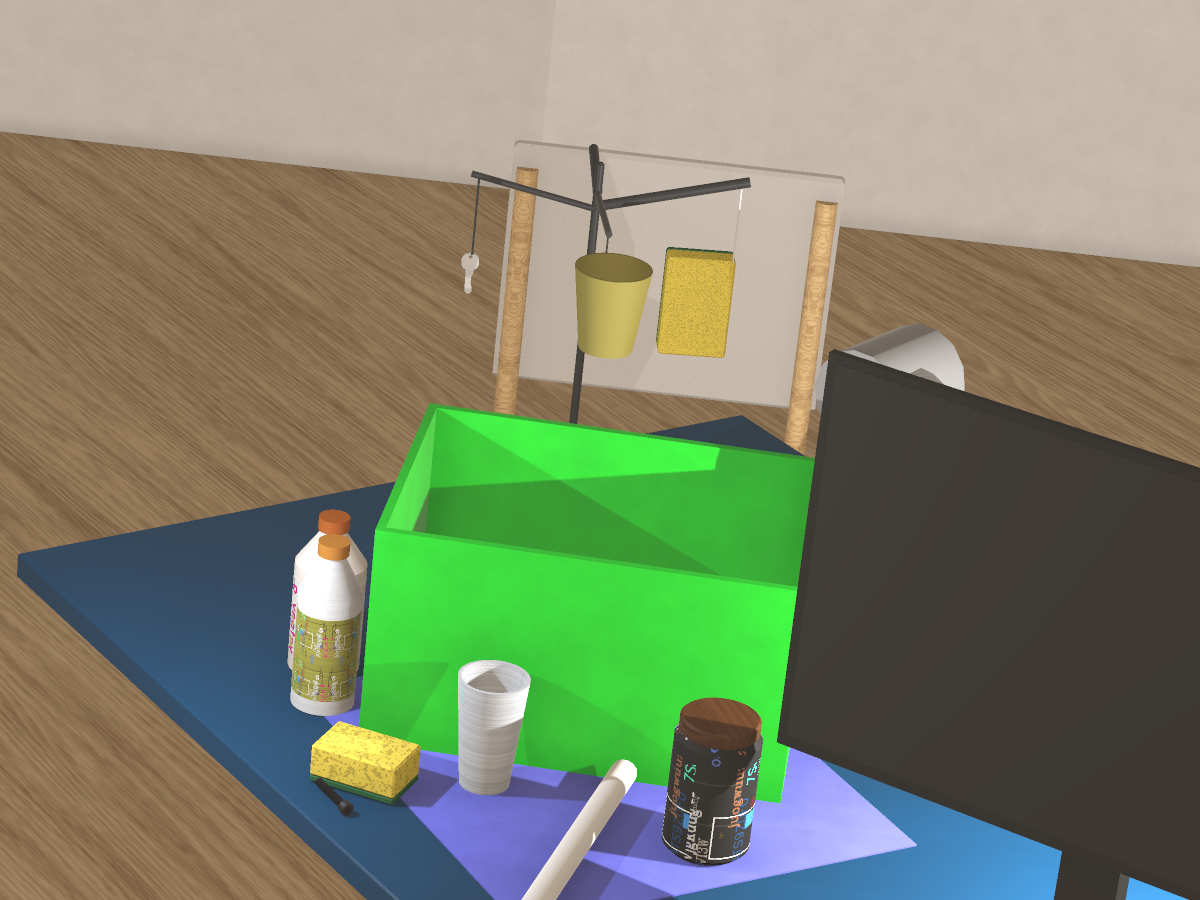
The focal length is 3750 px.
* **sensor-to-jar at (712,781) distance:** 3.33 m.
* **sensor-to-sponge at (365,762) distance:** 3.41 m.
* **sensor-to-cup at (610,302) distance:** 3.73 m.
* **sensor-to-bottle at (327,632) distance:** 3.52 m.
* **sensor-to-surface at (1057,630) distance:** 3.13 m.
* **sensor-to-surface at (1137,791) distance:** 3.14 m.
